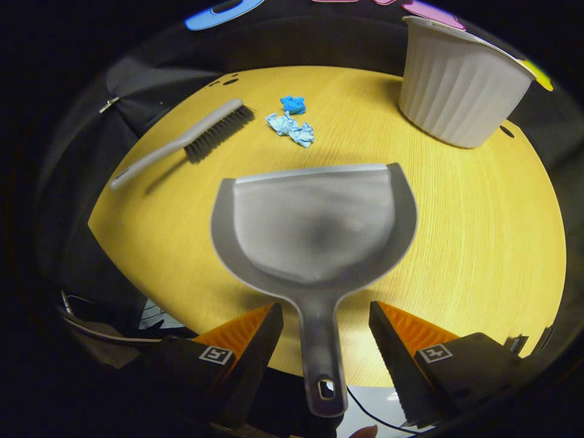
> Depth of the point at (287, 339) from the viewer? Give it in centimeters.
approx. 15.8 centimeters
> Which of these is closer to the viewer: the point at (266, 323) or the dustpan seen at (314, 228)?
the point at (266, 323)
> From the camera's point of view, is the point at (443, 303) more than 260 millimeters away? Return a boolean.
false
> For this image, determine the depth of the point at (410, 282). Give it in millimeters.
approx. 157 millimeters
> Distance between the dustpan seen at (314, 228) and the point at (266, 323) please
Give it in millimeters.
approx. 114 millimeters
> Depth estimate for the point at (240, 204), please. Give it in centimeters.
approx. 22.2 centimeters
